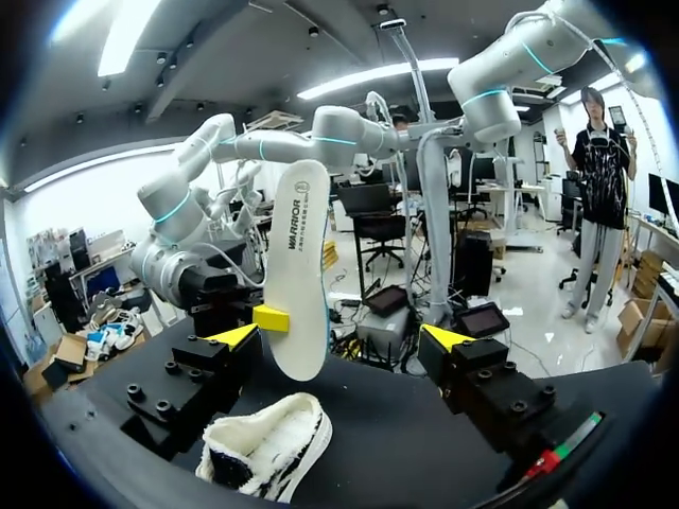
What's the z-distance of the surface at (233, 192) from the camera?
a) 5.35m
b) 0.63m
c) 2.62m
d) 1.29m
d
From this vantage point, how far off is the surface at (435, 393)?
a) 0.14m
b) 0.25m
b
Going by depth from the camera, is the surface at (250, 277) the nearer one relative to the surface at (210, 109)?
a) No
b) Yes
b
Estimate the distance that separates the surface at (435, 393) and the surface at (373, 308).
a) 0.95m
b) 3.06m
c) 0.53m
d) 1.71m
a
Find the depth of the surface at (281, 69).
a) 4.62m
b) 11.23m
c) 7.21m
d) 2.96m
d
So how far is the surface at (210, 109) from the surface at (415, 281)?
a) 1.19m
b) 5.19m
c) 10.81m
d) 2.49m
b
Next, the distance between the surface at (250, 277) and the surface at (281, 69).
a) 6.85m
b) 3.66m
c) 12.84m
b
